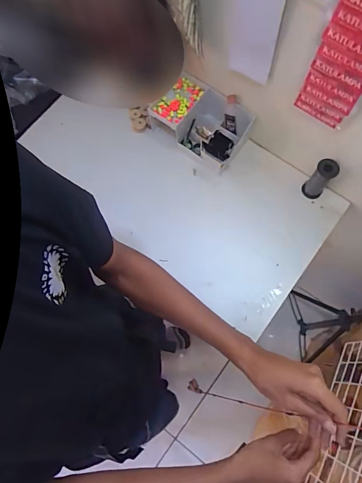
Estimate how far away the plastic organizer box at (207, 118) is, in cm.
90.7
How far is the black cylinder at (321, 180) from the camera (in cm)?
85.3
